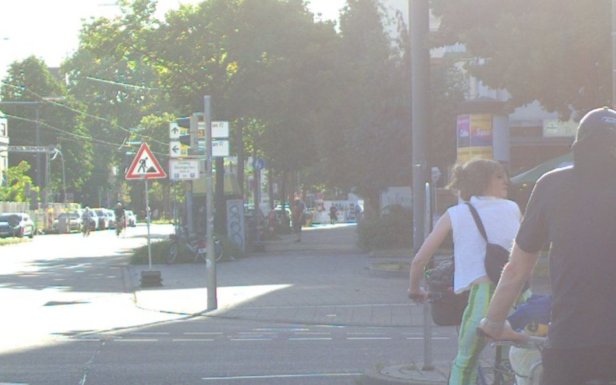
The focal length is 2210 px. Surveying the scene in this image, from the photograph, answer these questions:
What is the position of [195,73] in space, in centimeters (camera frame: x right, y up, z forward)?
(-367, 385, 7277)

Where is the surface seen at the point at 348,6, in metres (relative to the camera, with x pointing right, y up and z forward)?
(1.40, 6.38, 76.55)

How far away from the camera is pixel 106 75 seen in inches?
2869

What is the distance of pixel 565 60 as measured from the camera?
37288 millimetres

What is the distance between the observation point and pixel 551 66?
1476 inches

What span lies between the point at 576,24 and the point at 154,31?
3436cm

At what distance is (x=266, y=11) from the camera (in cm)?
6715

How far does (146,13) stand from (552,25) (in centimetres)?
3352

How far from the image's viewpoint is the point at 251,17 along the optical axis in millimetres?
68055

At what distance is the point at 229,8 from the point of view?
71047 mm

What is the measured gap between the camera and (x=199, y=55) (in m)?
68.7

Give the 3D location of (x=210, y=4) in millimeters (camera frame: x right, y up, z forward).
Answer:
(-3042, 5813, 69372)

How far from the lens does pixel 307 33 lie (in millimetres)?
70245

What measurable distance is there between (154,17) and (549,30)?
33436 millimetres

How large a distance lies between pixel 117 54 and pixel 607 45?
3600cm

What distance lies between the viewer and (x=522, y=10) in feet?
124
